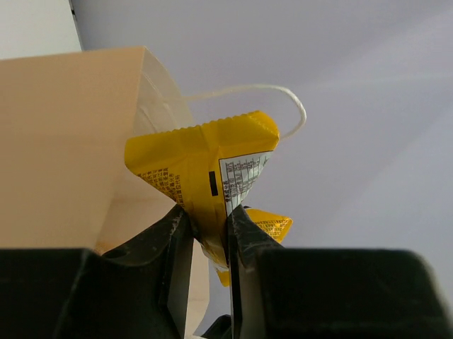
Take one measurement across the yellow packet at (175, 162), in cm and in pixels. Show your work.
Physical span ≈ 5.6 cm
Opposite edges: (126, 142), (247, 192)
Span in the image = √((247 − 126)² + (192 − 142)²) = 131 px
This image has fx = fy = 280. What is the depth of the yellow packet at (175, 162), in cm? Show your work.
Depth = focal length × physical span ÷ span in the image = 280 × 5.6 ÷ 131 = 12.0 cm
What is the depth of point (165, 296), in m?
0.079
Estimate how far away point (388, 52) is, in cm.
51.9
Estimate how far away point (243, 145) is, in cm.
11.1
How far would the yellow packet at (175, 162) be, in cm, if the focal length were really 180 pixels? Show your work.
Depth = focal length × physical span ÷ span in the image = 180 × 5.6 ÷ 131 = 7.7 cm
